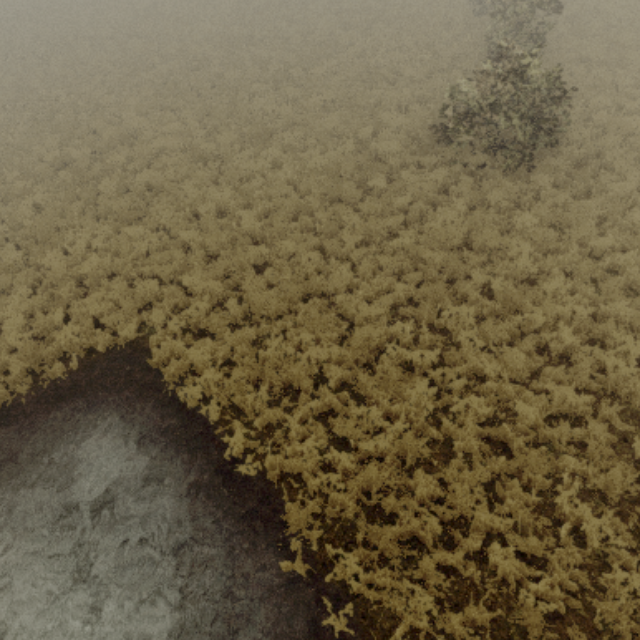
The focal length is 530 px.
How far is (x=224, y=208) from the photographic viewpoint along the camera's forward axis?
14.8 m

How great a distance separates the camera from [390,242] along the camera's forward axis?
1250 cm

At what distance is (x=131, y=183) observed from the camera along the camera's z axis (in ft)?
52.3

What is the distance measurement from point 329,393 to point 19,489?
583 centimetres

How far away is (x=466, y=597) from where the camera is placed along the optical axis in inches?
308

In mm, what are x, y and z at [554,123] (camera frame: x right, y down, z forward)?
(5584, -4833, 13601)

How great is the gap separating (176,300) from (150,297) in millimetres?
708

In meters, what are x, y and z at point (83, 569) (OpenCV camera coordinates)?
(-3.75, 3.91, 8.20)

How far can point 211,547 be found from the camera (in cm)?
836

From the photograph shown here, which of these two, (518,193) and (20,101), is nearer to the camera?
(518,193)

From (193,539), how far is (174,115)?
16.7m

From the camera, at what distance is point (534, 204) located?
541 inches

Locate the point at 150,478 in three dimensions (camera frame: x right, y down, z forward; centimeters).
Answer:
(-302, 276, 919)

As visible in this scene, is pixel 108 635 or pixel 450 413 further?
pixel 450 413

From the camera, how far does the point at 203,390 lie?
10.0 metres

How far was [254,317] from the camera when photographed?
11542mm

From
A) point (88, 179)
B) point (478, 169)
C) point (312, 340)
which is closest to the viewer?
point (312, 340)

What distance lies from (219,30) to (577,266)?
2241cm

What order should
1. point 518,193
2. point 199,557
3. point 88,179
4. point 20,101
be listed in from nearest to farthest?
point 199,557 → point 518,193 → point 88,179 → point 20,101

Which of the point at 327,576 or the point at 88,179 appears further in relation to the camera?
the point at 88,179

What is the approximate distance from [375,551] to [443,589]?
37.5 inches

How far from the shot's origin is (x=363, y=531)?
320 inches

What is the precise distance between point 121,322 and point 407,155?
9268mm
